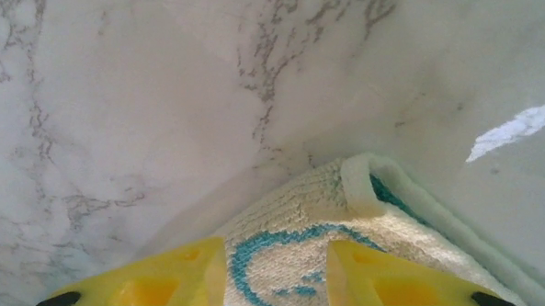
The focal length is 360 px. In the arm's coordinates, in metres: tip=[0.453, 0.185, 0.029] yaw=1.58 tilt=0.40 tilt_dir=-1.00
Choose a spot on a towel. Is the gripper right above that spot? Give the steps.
Towel: at (359, 198)
Going straight down, the gripper lands at: (287, 230)
Gap right in the picture ≈ 0.017 m
Gap up in the picture ≈ 0.020 m
Picture right, in the arm's axes = (cos(yaw), sin(yaw)) = (cos(1.58), sin(1.58)) = (-0.009, 1.000)
Picture up, in the arm's axes = (-sin(yaw), cos(yaw)) = (-1.000, -0.009)
Move = gap right * picture right + gap up * picture up = 0.017 * (-0.009, 1.000) + 0.020 * (-1.000, -0.009) = (-0.020, 0.017) m
New position = tip + move = (0.453, 0.185) + (-0.020, 0.017) = (0.433, 0.202) m
Length of the move = sqrt((-0.020)^2 + 0.017^2) = 0.026 m
Lined up (within 0.02 m)? 0.026 >= 0.02, so no
